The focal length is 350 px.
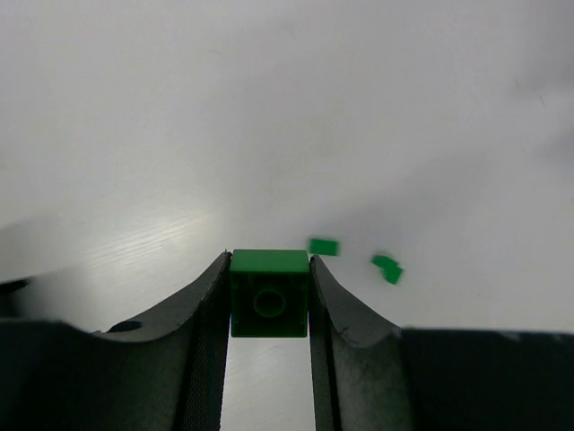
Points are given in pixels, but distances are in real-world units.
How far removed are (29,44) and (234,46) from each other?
0.647 ft

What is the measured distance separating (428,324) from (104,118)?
0.40 meters

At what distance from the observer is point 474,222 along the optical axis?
38.2cm

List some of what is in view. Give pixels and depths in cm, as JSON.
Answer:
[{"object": "green brick", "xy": [269, 303], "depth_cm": 12.7}]

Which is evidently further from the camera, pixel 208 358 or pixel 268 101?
pixel 268 101

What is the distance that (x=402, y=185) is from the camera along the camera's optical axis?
1.227 feet

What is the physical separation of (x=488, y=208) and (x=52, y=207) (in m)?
0.45

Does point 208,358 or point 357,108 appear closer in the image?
point 208,358

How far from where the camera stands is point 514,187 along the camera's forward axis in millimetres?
387

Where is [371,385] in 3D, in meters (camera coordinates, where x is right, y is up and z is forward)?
(0.013, -0.025, 0.052)

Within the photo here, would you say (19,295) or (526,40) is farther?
(526,40)

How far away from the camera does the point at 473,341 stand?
3.3 cm

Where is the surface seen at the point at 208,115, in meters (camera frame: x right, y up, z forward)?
(-0.078, 0.103, 0.353)

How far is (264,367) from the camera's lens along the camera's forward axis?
0.36 m

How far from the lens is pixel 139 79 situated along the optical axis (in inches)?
13.65

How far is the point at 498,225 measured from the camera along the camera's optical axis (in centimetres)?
38.5

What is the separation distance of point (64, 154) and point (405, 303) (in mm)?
378

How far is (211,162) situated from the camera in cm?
35.3
